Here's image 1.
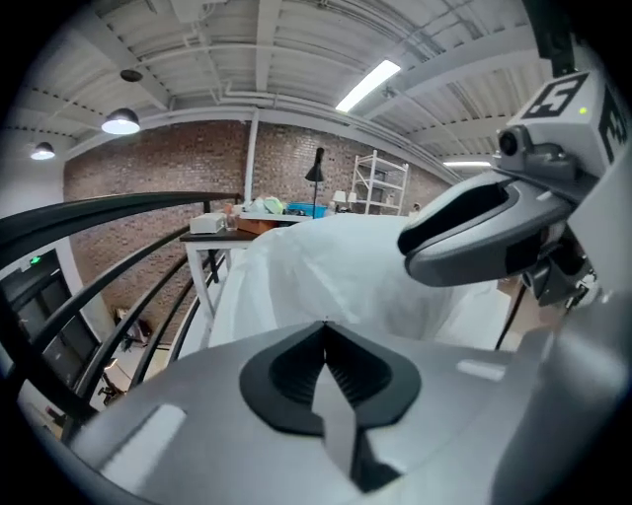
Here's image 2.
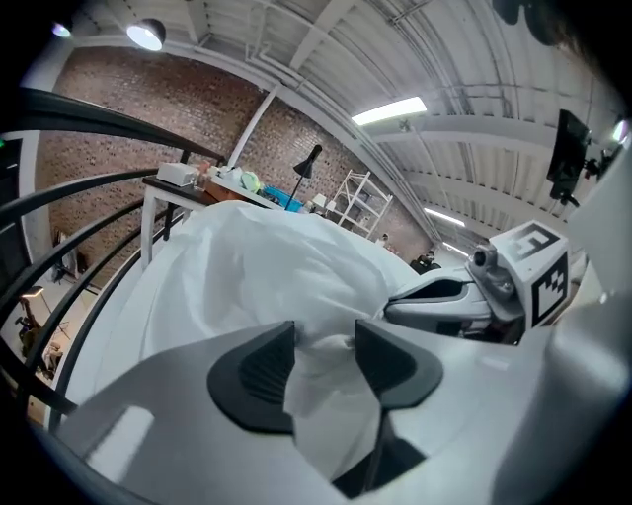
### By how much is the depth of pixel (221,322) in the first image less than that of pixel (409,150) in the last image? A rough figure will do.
231 cm

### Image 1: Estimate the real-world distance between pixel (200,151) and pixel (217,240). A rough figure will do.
About 268 cm

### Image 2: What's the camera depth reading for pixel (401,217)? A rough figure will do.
About 450 cm

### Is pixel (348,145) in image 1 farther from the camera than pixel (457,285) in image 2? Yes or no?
Yes

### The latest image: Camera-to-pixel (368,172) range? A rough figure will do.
About 259 cm

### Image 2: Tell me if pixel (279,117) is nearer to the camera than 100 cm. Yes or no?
No

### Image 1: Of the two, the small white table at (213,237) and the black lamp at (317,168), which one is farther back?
The black lamp

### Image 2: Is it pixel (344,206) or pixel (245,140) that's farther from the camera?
Pixel (344,206)

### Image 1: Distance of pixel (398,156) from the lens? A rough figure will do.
About 324 cm

